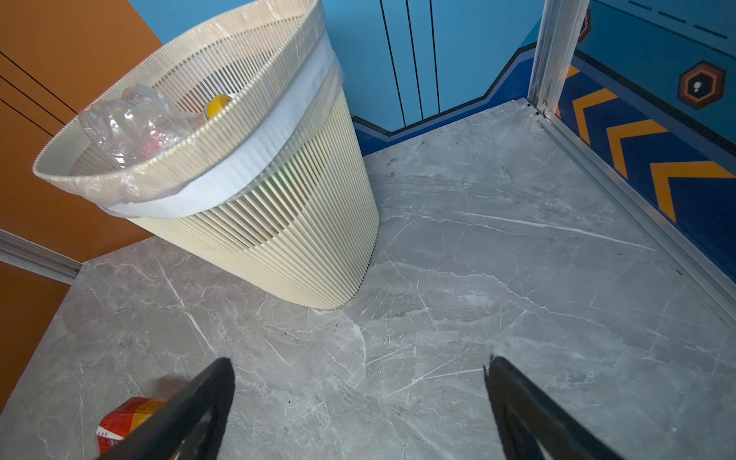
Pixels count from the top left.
- Is pixel (437, 141) nearer the camera than pixel (228, 248), or is it the reverse?
A) pixel (437, 141) B) pixel (228, 248)
- B
- How far would I have to move to get from pixel (509, 106) to pixel (201, 135) in a straight line?
A) 160.6 centimetres B) 93.4 centimetres C) 31.6 centimetres D) 54.3 centimetres
- D
- Identify the one closer to the camera: pixel (445, 64) or pixel (194, 151).
A) pixel (194, 151) B) pixel (445, 64)
- A
- Tell me the distance between the camera and pixel (201, 135).
A) 69.7 centimetres B) 31.9 centimetres C) 14.6 centimetres D) 6.7 centimetres
- C
- camera to pixel (509, 106) distance pls
A) 29.3 centimetres B) 49.9 centimetres
- B
- Is pixel (423, 156) less than 70 centimetres from the camera?
A) Yes B) No
- A
